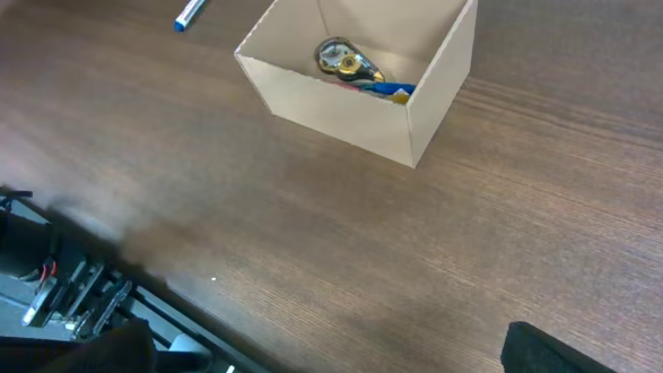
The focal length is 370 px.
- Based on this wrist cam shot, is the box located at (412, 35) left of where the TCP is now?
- Nope
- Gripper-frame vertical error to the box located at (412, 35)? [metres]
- Up 0.071 m
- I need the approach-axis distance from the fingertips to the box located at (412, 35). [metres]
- 0.370 m
